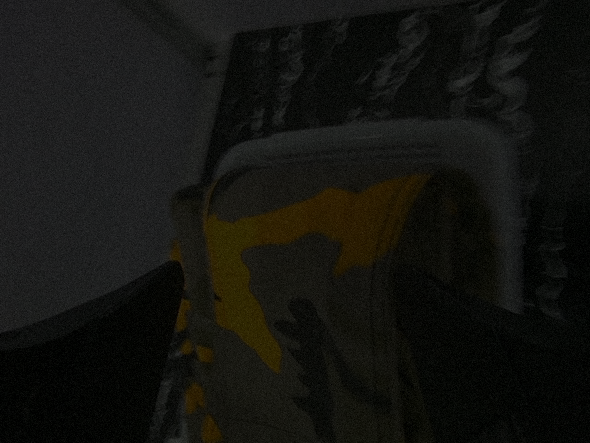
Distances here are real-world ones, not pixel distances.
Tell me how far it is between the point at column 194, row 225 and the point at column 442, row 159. 0.215 metres.
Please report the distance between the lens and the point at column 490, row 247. 0.247 metres.
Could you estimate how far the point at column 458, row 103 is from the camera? 0.379 metres.
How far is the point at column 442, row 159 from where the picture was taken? 0.300 metres.
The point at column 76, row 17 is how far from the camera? 0.428 metres.
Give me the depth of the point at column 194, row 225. 0.300 metres.
